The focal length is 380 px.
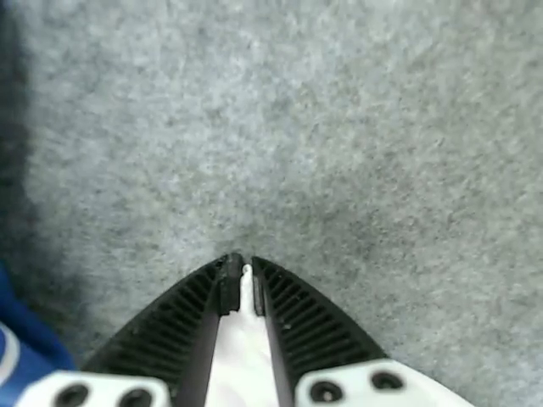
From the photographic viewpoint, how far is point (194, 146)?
0.10m

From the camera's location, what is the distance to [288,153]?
107 mm

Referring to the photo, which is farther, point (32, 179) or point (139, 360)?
point (32, 179)

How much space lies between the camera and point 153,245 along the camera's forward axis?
0.378 feet

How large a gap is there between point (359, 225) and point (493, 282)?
0.168ft

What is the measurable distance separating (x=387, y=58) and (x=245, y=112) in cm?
3.9

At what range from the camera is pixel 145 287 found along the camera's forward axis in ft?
0.40

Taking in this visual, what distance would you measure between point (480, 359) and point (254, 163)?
0.358 feet

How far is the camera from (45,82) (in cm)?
9.7

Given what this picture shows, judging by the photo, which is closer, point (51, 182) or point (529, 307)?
point (51, 182)

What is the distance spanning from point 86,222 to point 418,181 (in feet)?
0.32

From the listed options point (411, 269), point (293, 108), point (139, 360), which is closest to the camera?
point (139, 360)

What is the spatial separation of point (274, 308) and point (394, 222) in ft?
0.15

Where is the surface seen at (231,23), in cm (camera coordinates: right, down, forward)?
(-0.8, -4.3, 9.5)

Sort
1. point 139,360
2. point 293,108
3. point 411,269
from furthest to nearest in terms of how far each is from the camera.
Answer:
1. point 411,269
2. point 293,108
3. point 139,360

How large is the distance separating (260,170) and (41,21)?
0.07 metres

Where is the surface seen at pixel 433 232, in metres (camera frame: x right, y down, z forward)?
(0.052, 0.010, 0.119)

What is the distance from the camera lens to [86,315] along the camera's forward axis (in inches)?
4.84

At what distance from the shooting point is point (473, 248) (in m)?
0.12

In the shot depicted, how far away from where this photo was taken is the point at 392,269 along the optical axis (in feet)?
0.40

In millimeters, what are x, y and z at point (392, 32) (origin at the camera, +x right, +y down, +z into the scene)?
(33, -42, 97)

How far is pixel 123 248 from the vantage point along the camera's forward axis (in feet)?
0.38

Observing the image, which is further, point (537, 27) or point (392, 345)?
point (392, 345)
